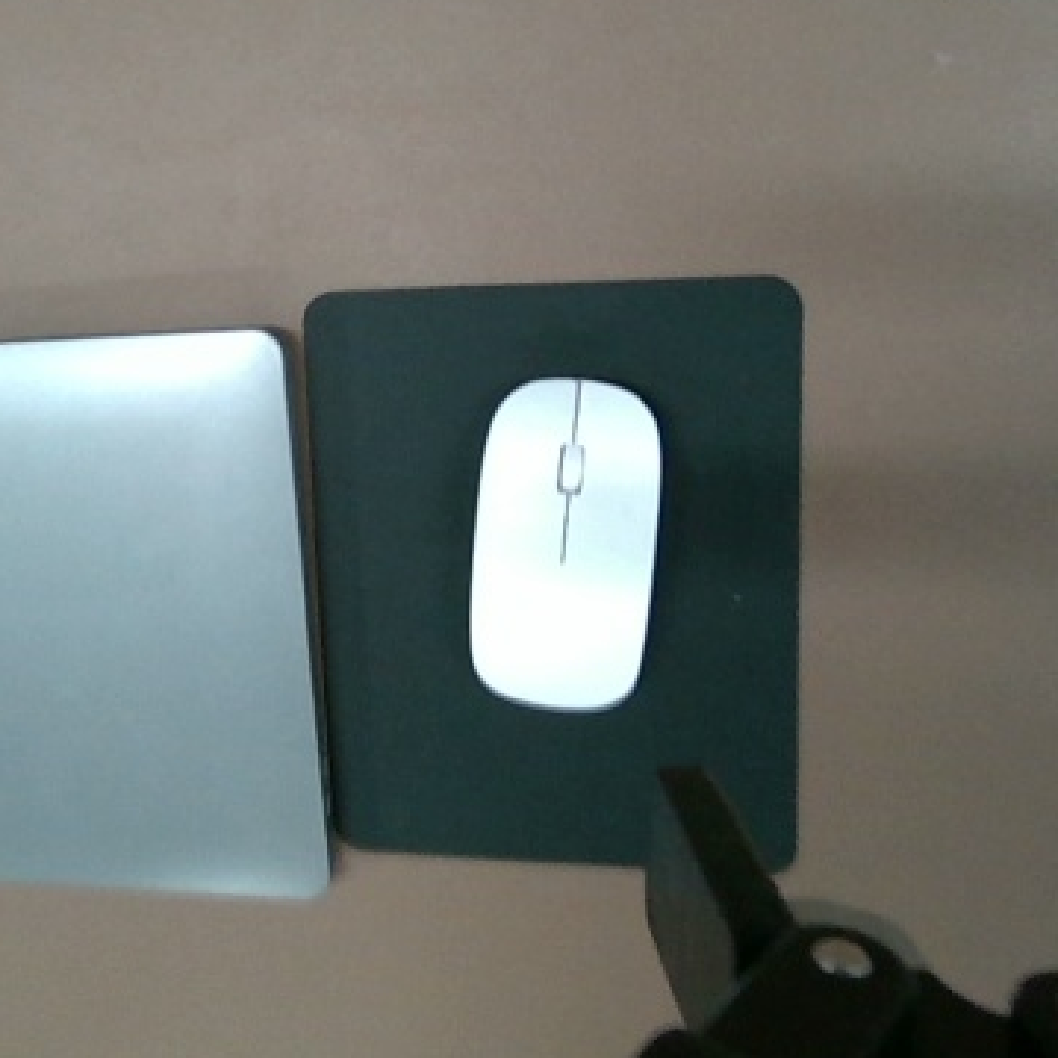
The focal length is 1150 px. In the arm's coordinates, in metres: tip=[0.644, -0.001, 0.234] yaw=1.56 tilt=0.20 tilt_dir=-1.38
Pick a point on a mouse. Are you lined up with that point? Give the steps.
Mouse: pixel (567, 514)
Going straight down, the gripper lands at: (484, 495)
Error right in the image ≈ 0.027 m
Error up in the image ≈ -0.006 m
Image right, in the arm's axes = (cos(yaw), sin(yaw)) = (cos(1.56), sin(1.56)) = (0.011, 1.000)
Image up, in the arm's axes = (-sin(yaw), cos(yaw)) = (-1.000, 0.011)
Move = error right * image right + error up * image up = 0.027 * (0.011, 1.000) + (-0.006) * (-1.000, 0.011) = (0.006, 0.027) m
New position = tip + move = (0.644, -0.001) + (0.006, 0.027) = (0.650, 0.026) m
Distance to move = sqrt(0.006^2 + 0.027^2) = 0.028 m
Lined up (within 0.02 m)? 0.028 >= 0.02, so no
